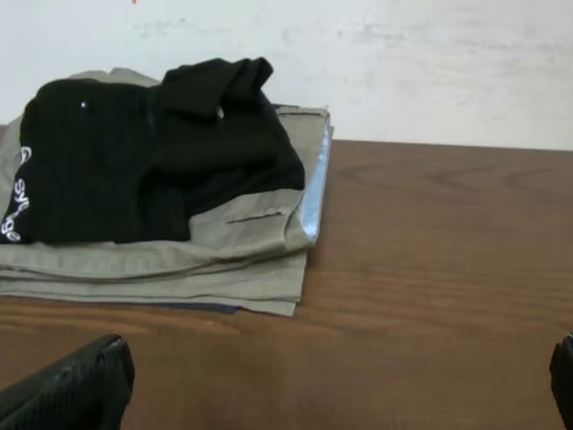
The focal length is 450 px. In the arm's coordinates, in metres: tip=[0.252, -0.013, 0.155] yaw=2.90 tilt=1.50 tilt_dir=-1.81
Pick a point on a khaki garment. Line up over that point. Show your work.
Khaki garment: at (108, 262)
Going straight down, the gripper lands: below the image
Error right in the image: about -0.155 m
Error up in the image: about 0.181 m
Image right, in the arm's axes = (cos(yaw), sin(yaw)) = (cos(2.90), sin(2.90)) = (-0.971, 0.239)
Image up, in the arm's axes = (-sin(yaw), cos(yaw)) = (-0.239, -0.971)
Move = error right * image right + error up * image up = -0.155 * (-0.971, 0.239) + 0.181 * (-0.239, -0.971) = (0.107, -0.213) m
Target = tip + move = (0.252, -0.013) + (0.107, -0.213) = (0.359, -0.226) m
Distance to move = sqrt(0.107^2 + (-0.213)^2) = 0.238 m
Lined up before moving (within 0.02 m)? 0.238 >= 0.02, so no
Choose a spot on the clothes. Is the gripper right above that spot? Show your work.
Clothes: at (137, 159)
Going straight down, the gripper lands: below the image
Error right in the image: about -0.150 m
Error up in the image: about 0.238 m
Image right, in the arm's axes = (cos(yaw), sin(yaw)) = (cos(2.90), sin(2.90)) = (-0.971, 0.239)
Image up, in the arm's axes = (-sin(yaw), cos(yaw)) = (-0.239, -0.971)
Move = error right * image right + error up * image up = -0.150 * (-0.971, 0.239) + 0.238 * (-0.239, -0.971) = (0.089, -0.267) m
Target = tip + move = (0.252, -0.013) + (0.089, -0.267) = (0.341, -0.280) m
Distance to move = sqrt(0.089^2 + (-0.267)^2) = 0.281 m
Lined up (within 0.02 m)? 0.281 >= 0.02, so no
